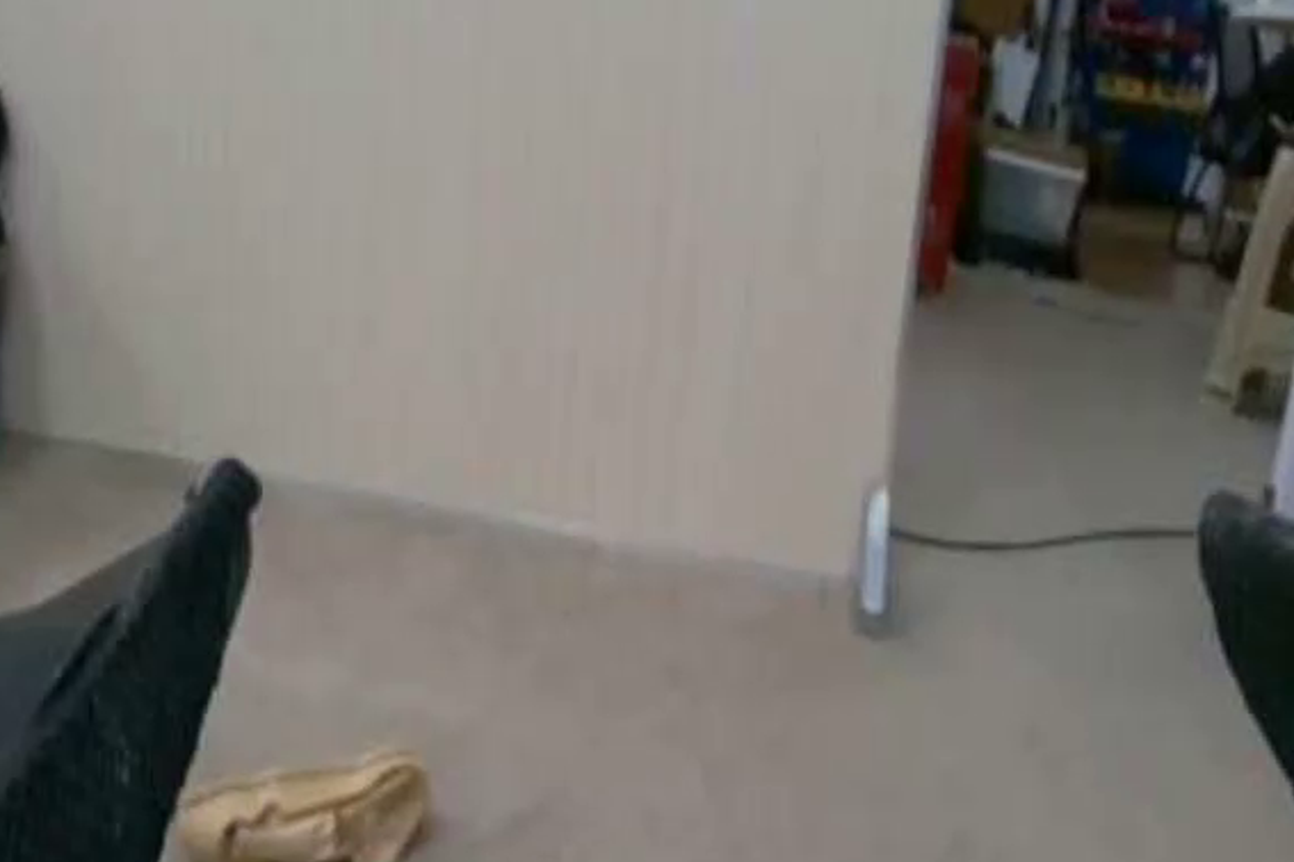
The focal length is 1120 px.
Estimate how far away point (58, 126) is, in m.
1.451
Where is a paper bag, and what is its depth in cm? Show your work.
Position in the image: (309, 822)
Edges: (183, 852), (431, 801)
Size in the image = √((431 - 183)² + (852 - 801)²) = 253 px
Actual size ≈ 18.6 cm
Distance from the camera = focal length · actual size / size in the image = 1120 · 18.6 / 253 = 82.3 cm
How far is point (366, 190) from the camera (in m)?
1.429
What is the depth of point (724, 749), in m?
1.092
